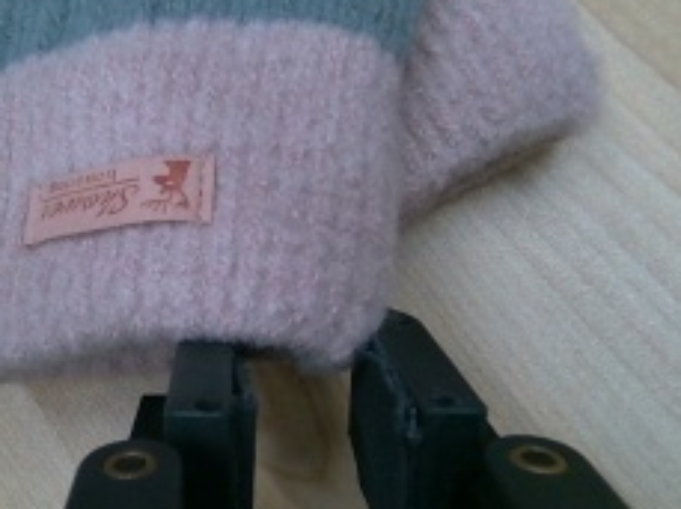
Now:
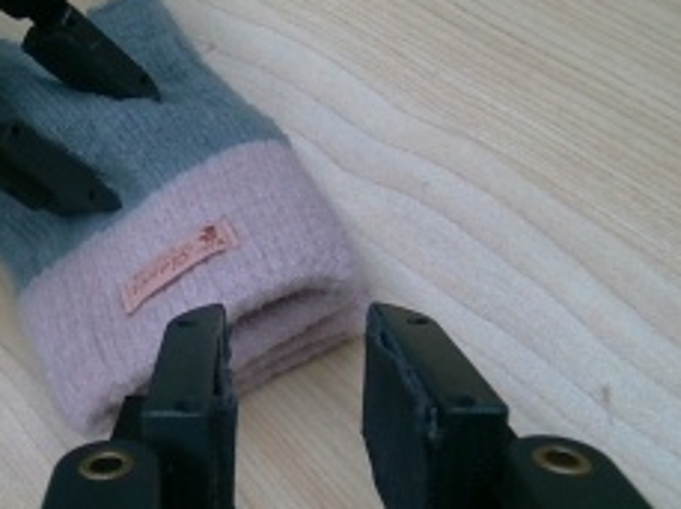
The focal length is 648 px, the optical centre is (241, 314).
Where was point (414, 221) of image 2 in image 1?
out of view
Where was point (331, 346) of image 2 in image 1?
[509, 163]
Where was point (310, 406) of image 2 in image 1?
[468, 246]
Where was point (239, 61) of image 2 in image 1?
out of view
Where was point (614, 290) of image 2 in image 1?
out of view
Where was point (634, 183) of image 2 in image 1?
out of view
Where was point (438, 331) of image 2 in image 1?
on the gripper
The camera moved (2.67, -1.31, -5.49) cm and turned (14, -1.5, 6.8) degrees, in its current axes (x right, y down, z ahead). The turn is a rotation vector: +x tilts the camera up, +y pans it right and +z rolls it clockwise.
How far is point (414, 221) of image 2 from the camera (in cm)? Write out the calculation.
Match in image 1: out of view, so can't triangulate
Estimated depth ≈ 18.8 cm
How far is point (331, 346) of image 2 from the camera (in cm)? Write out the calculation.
Match in image 1: (509, 163)
Lens distortion: small
Corrected for the turn = (509, 163) rotated by (-14, 1.5, -6.8) degrees = (510, 292)
Shift in x = 510 − 331 = 179 px
Pixels from centre = 510 − 241 = 269 px
Depth = (focal length × move right − pixels from centre × move ahead) ÷ shift = (648 × 2.67 − 269 × (-5.49)) ÷ 179 = (1730.16 − (-1476.81)) ÷ 179 = 3206.97 ÷ 179 = 17.9 cm
